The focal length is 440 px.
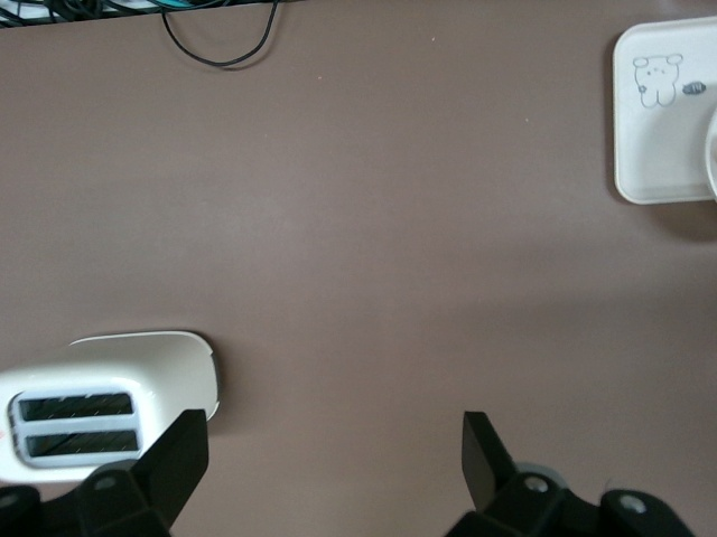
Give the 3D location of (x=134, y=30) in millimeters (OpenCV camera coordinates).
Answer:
(-308, -330, 584)

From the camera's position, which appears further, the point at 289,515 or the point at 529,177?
the point at 289,515

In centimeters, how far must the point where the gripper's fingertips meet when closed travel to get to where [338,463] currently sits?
49.6

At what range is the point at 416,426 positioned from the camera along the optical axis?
1.983 ft

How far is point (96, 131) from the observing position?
596mm

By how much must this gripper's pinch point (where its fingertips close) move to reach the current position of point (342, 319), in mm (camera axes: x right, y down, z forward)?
(-17, 1, 434)

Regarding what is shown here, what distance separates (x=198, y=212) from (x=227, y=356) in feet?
0.674

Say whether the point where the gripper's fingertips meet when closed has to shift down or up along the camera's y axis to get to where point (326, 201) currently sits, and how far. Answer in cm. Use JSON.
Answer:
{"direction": "up", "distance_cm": 15.9}

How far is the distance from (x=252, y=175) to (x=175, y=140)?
0.386 ft

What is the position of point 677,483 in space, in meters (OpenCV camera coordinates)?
(0.433, 0.289, 0.592)

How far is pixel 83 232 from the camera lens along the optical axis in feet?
1.995

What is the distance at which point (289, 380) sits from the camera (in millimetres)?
609

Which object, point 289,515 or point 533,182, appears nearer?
point 533,182

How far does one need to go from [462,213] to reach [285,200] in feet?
0.784

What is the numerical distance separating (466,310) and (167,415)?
388 mm

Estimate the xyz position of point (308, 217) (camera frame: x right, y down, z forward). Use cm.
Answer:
(-7.2, -7.6, 59.0)

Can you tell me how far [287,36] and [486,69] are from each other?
26.7cm

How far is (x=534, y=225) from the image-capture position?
0.576 meters

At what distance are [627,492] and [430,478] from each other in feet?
1.845

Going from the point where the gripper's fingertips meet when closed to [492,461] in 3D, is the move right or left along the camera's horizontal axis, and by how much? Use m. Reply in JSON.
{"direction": "right", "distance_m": 0.046}

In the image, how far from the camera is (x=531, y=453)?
0.599m

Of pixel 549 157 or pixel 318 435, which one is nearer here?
pixel 549 157

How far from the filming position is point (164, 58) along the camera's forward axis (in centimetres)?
58.4

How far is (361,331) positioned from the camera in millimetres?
598

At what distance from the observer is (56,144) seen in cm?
60.1
